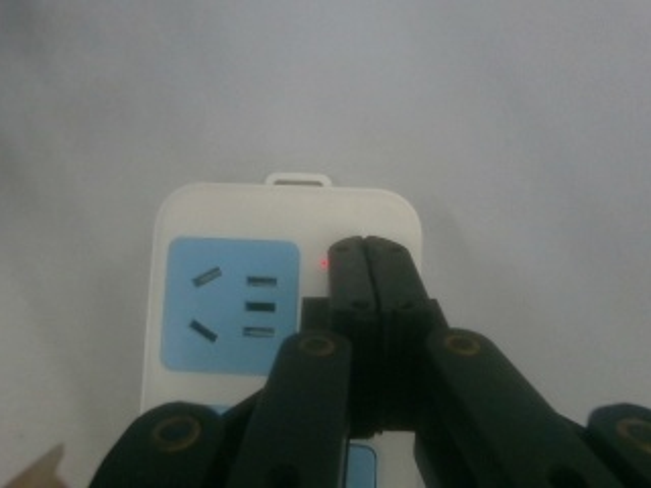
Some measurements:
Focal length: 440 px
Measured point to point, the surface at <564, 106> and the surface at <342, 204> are 3.4 inches apart.
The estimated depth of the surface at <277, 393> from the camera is 2.4 inches.
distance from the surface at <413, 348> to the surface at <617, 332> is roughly 3.9 inches
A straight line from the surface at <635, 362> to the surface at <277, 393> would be 5.2 inches long.
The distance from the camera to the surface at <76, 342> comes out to 5.6 inches.
